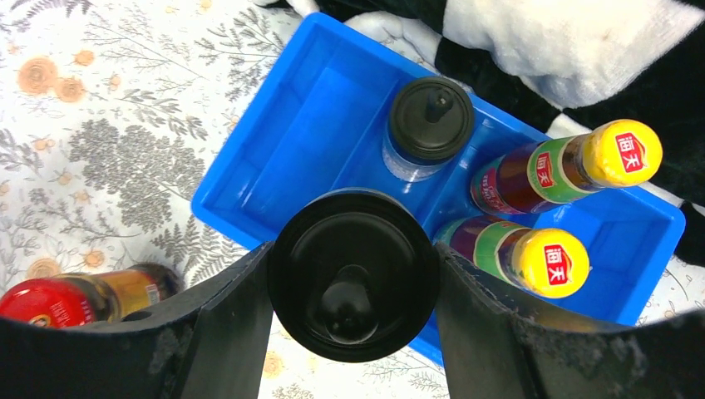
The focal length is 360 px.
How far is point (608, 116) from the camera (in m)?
0.309
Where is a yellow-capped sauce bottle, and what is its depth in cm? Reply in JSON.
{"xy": [554, 170], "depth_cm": 20.9}
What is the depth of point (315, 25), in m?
0.300
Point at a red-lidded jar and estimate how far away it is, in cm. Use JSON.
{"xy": [69, 299], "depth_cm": 23.6}
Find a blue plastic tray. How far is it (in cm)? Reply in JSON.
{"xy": [302, 150], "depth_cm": 37.2}
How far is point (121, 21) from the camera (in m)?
0.394
